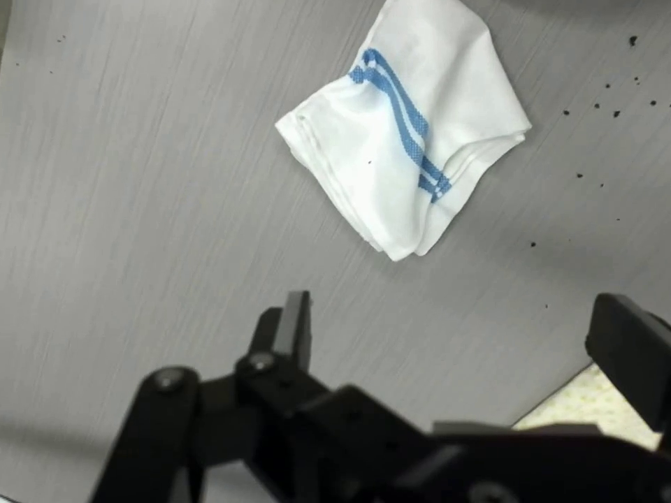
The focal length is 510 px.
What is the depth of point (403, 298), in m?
0.472
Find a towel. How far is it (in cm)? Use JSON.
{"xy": [406, 133], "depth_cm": 39.3}
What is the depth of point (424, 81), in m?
0.375
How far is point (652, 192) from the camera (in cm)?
42.9
